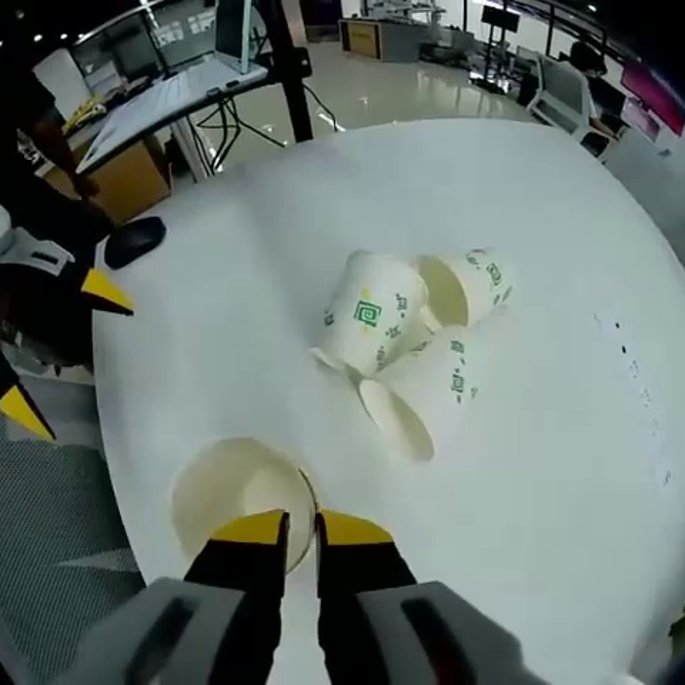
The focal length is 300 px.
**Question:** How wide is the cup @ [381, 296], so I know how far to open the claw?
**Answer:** I'd estimate 2.3 inches.

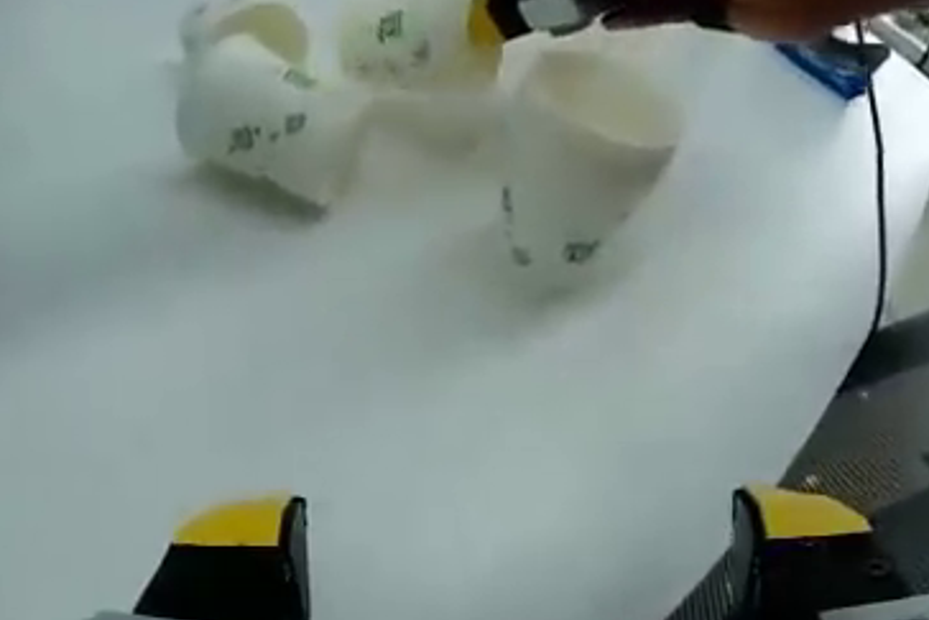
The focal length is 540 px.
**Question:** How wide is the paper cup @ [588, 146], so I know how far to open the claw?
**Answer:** I'd estimate 2.5 inches.

